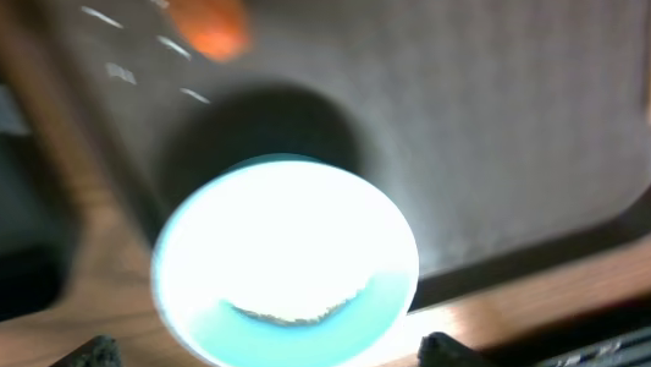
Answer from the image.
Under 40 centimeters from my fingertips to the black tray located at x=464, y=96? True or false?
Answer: True.
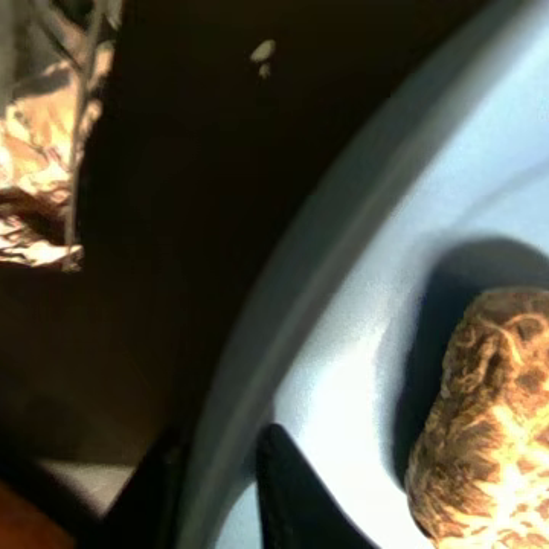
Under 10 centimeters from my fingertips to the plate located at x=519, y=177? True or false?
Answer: True.
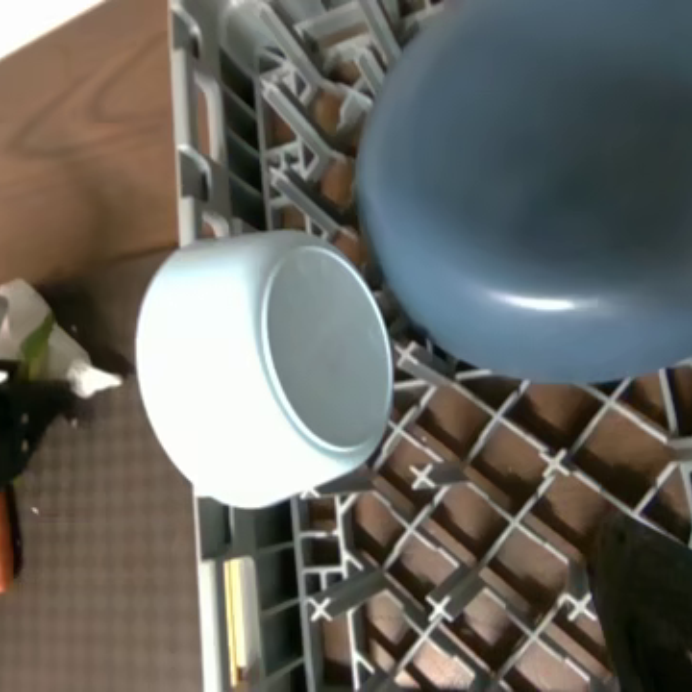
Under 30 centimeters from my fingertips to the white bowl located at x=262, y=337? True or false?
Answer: True.
